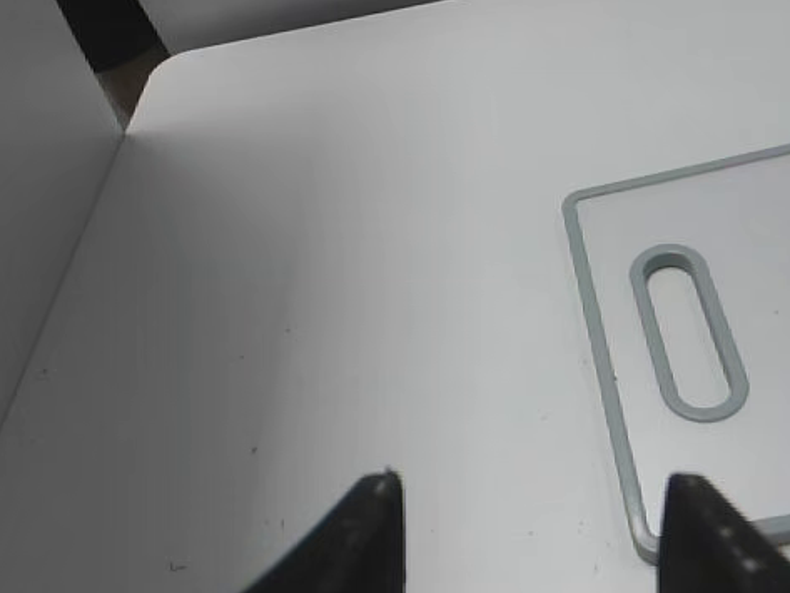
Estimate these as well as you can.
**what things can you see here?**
a white surface with dark specks, a grey rectangular outline, a grey oblong ring, a pale side panel and two dark gripper tips.

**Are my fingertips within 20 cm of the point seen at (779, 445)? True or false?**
false

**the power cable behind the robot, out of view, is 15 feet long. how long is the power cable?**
15 feet

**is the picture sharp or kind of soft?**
a bit soft, especially up close

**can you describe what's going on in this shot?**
the camera looks down at a plain white surface with a few small dark specks on it. on the right there's a grey rounded outline with a smaller grey oblong ring inside it, and a pale wall-like panel runs along the left. two blurry dark gripper tips poke in at the bottom.

